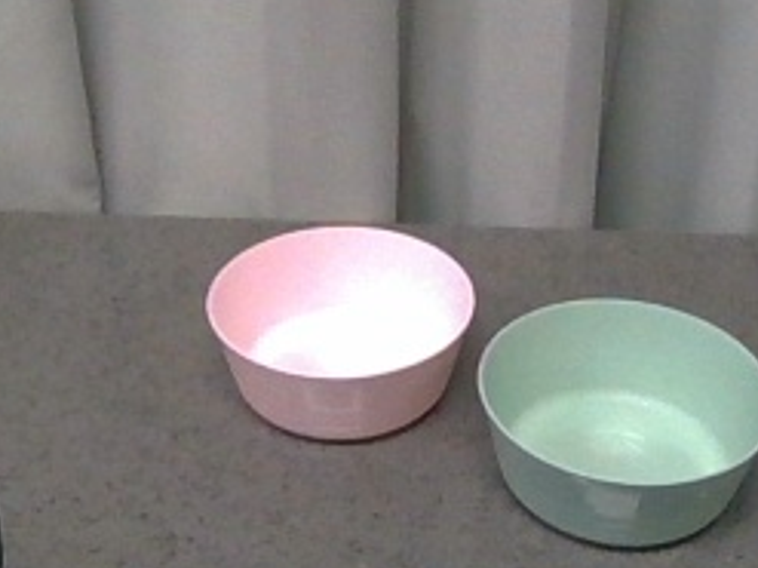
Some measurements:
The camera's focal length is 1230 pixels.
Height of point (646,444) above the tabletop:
0 millimeters
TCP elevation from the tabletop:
279 millimeters
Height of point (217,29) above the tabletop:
117 millimeters
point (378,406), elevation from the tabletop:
25 millimeters
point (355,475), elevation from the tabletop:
0 millimeters
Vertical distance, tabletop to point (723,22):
119 millimeters
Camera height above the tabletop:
348 millimeters
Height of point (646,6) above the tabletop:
122 millimeters
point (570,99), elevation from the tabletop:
81 millimeters
